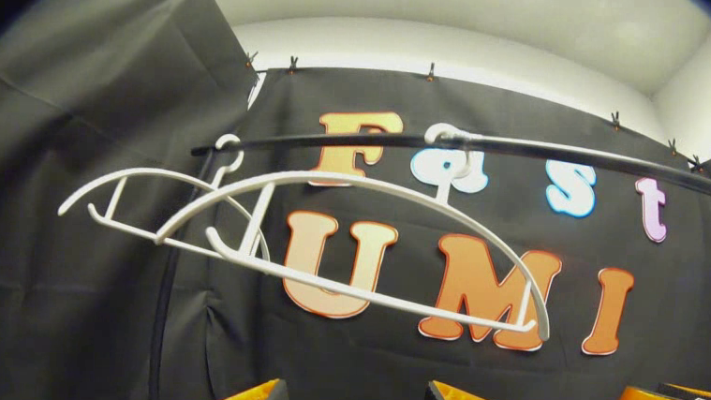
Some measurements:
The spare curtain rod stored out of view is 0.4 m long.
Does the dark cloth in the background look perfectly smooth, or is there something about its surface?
The dark cloth has visible creases and folds in it.

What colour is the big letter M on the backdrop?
The letter M is orange.

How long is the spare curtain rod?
The spare curtain rod is 0.4 m long.

Between the surface at (113, 303) and the surface at (277, 363), how much farther out is the latter? In meters, please.
0.192

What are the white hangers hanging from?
A dark horizontal rail

